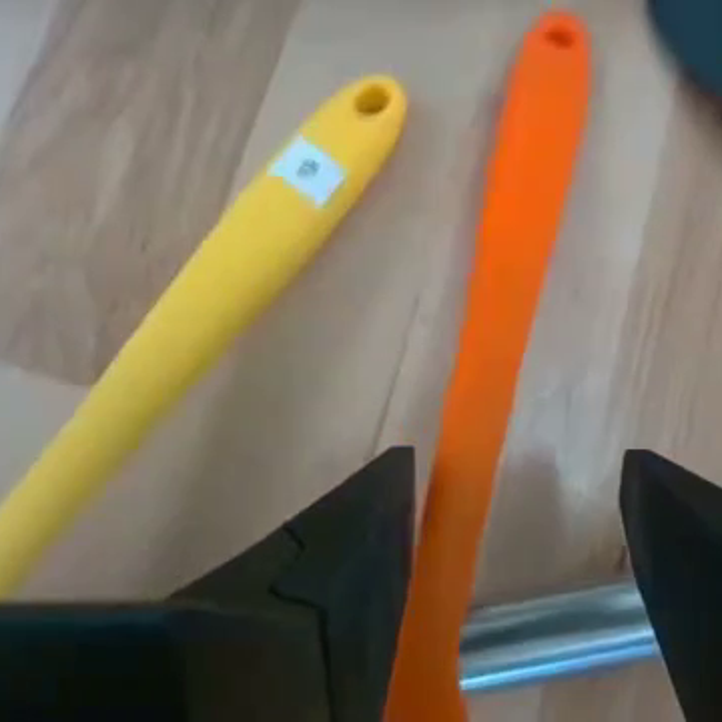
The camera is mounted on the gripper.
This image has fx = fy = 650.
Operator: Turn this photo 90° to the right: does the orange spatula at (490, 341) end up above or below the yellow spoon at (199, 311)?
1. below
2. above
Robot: 1. below
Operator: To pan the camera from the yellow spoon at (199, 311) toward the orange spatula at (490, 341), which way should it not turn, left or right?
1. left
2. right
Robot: 1. left
